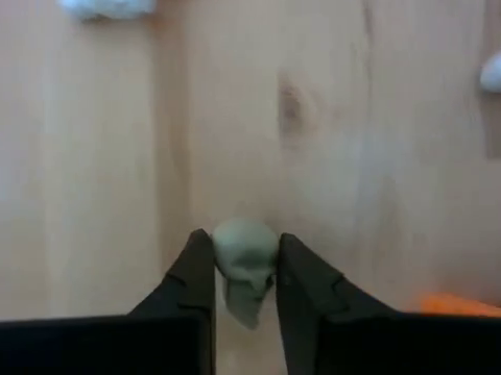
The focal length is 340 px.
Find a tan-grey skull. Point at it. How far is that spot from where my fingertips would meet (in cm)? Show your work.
Where the fingertips would meet: at (246, 249), depth: about 11.0 cm
Tan-grey skull: at (243, 265), depth: about 9.7 cm
Forward = object depth - fingertip depth = 9.7 - 11.0 = -1.3 cm
Right of the fingertips: about -0.2 cm
Down from the fingertips: about 0.2 cm
Total distance = sqrt(forward^2 + right^2 + down^2) = sqrt((-1.3)^2 + (-0.2)^2 + 0.2^2) = 1.3 cm
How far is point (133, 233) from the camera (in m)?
0.123
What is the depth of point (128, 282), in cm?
12.3
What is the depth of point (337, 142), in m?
0.114
